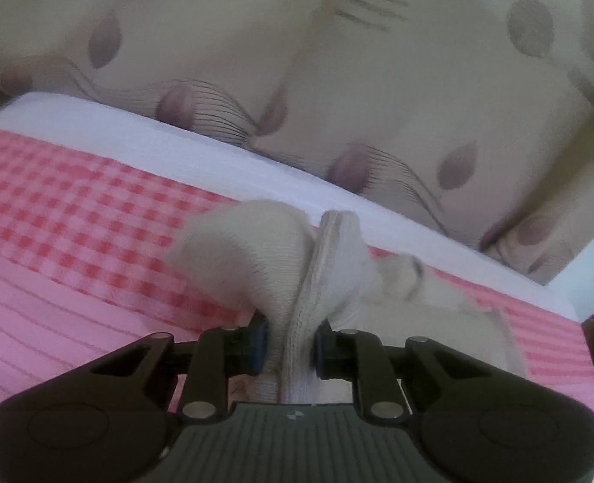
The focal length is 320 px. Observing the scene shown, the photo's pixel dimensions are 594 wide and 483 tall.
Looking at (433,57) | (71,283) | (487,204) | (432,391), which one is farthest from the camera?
(487,204)

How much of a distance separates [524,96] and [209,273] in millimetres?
430

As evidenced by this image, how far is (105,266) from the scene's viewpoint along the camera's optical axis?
0.231 m

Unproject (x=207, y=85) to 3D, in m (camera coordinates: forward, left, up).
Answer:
(0.360, 0.115, 0.199)

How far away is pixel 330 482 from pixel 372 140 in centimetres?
40.8

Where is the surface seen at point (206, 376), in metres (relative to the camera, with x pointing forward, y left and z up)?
(0.073, 0.023, -0.034)

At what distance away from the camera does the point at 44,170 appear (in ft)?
0.843

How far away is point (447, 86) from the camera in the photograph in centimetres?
32.6

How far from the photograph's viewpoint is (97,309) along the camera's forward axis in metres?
0.201

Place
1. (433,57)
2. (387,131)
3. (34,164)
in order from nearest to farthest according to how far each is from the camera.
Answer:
(34,164), (433,57), (387,131)

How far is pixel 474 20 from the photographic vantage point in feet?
0.835

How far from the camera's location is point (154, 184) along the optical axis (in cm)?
32.2

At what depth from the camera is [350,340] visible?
0.102 meters

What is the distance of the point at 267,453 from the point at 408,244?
414 mm

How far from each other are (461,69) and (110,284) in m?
0.433

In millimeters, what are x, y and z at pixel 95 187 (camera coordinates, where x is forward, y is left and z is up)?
(284, 214, 57)

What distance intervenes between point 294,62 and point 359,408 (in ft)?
1.173

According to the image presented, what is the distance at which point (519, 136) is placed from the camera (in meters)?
0.351

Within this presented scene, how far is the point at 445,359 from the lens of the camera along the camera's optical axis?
0.081 metres

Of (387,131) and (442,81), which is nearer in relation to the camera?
(442,81)

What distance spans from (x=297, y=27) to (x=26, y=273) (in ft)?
1.174

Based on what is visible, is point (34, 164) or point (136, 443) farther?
point (34, 164)

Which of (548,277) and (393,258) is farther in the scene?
(548,277)
